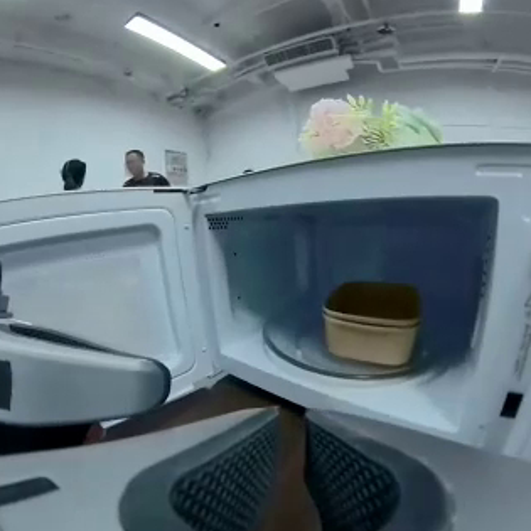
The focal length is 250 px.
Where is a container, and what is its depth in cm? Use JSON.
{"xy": [371, 319], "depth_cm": 25.3}
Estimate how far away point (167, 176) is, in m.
3.446
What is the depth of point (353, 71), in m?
2.737
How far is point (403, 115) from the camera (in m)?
0.214
